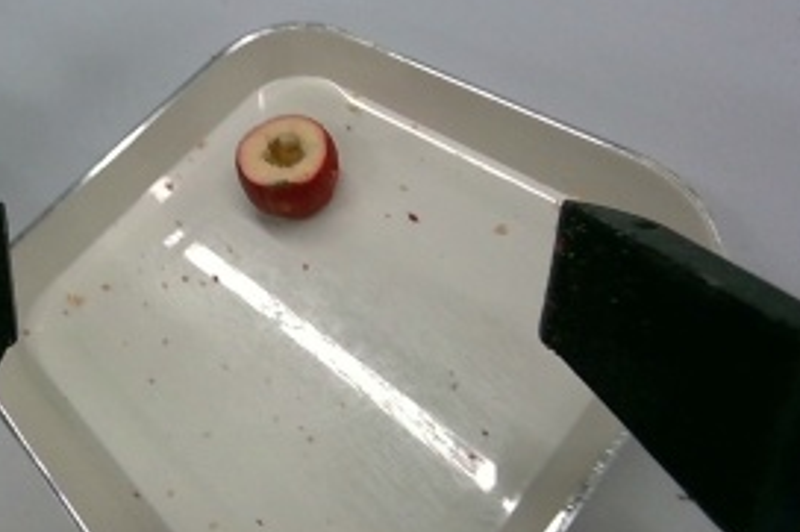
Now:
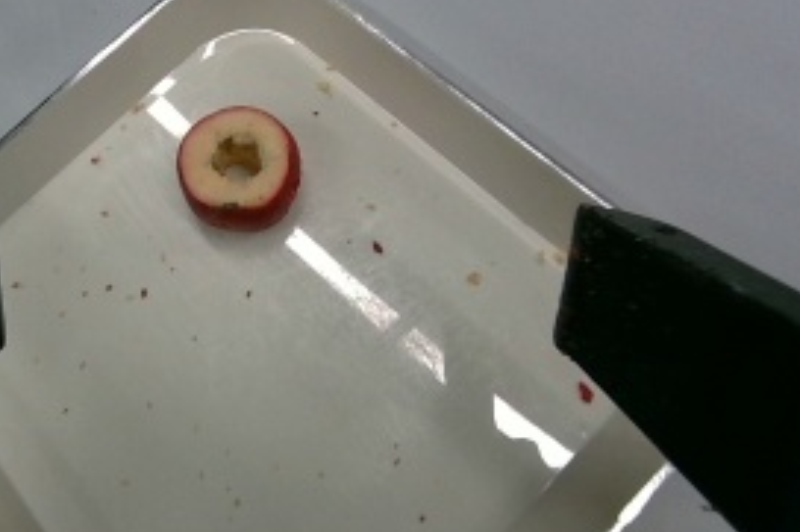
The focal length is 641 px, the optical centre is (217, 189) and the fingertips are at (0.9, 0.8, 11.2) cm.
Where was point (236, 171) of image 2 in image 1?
[284, 165]
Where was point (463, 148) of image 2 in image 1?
[475, 130]
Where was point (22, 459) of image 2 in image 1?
[114, 426]
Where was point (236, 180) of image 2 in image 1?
[284, 167]
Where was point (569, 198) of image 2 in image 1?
[579, 150]
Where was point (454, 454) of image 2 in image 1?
[501, 373]
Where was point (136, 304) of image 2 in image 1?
[209, 287]
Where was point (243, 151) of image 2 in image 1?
[288, 152]
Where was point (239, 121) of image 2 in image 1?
[284, 125]
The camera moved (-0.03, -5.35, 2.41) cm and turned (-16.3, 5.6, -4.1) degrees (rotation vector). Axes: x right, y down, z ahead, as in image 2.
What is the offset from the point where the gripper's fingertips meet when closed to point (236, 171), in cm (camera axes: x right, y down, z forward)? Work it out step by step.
Same point in image 1: (284, 165)
Lens distortion: small
Without the rotation = (284, 165) rotated by (16.3, -5.6, 4.1) degrees = (231, -21)
Shift in y = -21 - 171 = -192 px
Pixels from centre = -21 - 189 = -210 px
Depth = (focal length * move down - pixels from centre * move ahead) / shift = (641 * (-5.35) - (-210) * 2.41) / (-192) = (-3429.35 - (-506.1)) / (-192) = -2923.25 / (-192) = 15.2 cm
Right of the camera = (x - centre x) * depth / focal length = (236 - 217) * 15.2 / 641 = 0.5 cm
Down from the camera = (y - centre y) * depth / focal length = (171 - 189) * 15.2 / 641 = -0.4 cm
From the fingertips = (right, down, depth) - fingertips = (0.5, -0.4, 15.2) - (0.9, 0.8, 11.2) = (-0.4, -1.2, 4.0) cm
Would the fingertips close on that exact spot? no
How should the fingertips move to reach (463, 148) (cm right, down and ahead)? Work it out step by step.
Same point in image 1: (475, 130)
Lens distortion: small
Without the rotation = (475, 130) rotated by (16.3, -5.6, 4.1) degrees = (429, -41)
Shift in y = -41 - 148 = -189 px
Pixels from centre = -41 - 189 = -230 px
Depth = (focal length * move down - pixels from centre * move ahead) / shift = (641 * (-5.35) - (-230) * 2.41) / (-189) = (-3429.35 - (-554.3)) / (-189) = -2875.05 / (-189) = 15.2 cm
Right of the camera = (x - centre x) * depth / focal length = (463 - 217) * 15.2 / 641 = 5.8 cm
Down from the camera = (y - centre y) * depth / focal length = (148 - 189) * 15.2 / 641 = -1.0 cm
From the fingertips = (right, down, depth) - fingertips = (5.8, -1.0, 15.2) - (0.9, 0.8, 11.2) = (4.9, -1.8, 4.0) cm
Would the fingertips close on that exact spot? no
